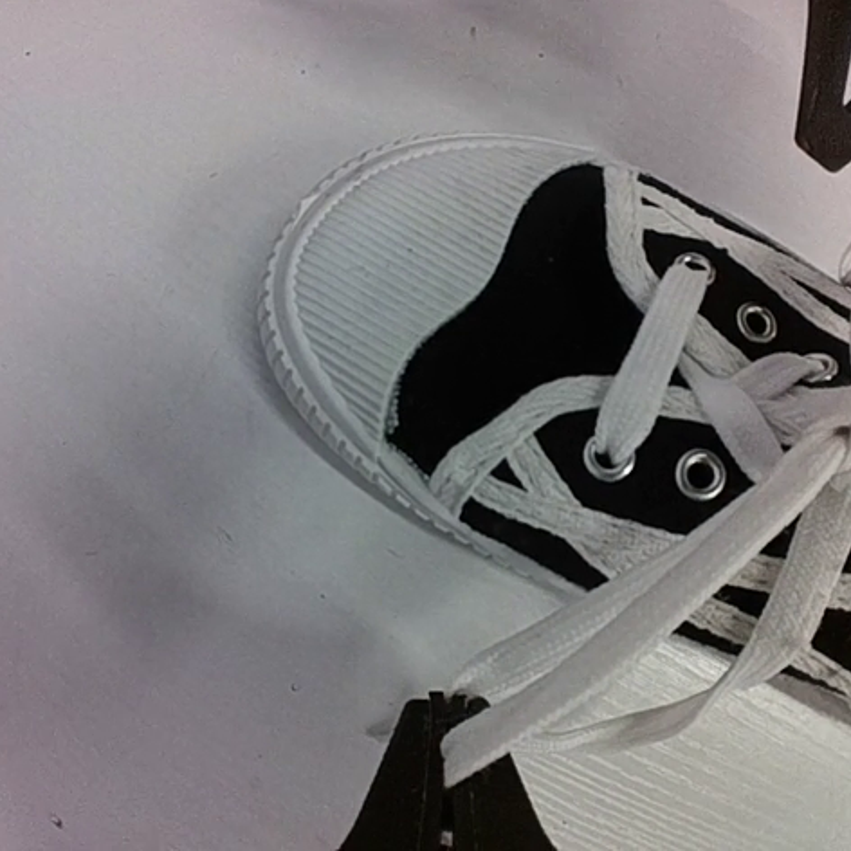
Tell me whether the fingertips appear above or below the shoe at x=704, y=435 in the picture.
Below.

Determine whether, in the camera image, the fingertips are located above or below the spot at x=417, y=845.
Above.

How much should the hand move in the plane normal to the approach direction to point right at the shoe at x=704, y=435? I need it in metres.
0.042 m right, 0.041 m up.

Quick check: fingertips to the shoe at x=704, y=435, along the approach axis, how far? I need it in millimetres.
About 24 mm.

